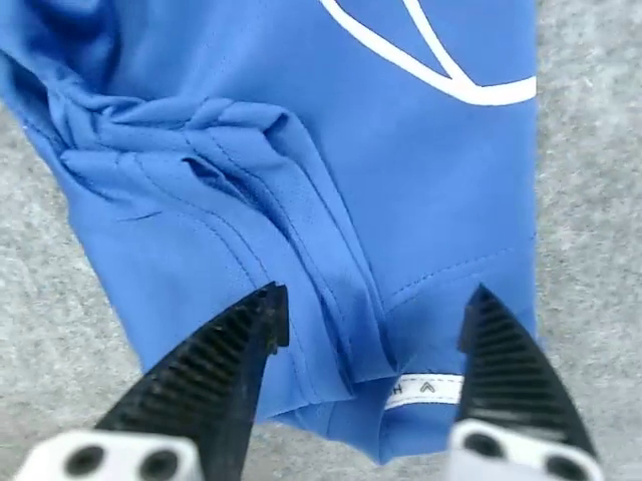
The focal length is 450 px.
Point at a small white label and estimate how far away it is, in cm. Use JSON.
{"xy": [427, 385], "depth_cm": 16.8}
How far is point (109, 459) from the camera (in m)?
0.07
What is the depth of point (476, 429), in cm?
7.7
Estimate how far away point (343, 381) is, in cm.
16.4
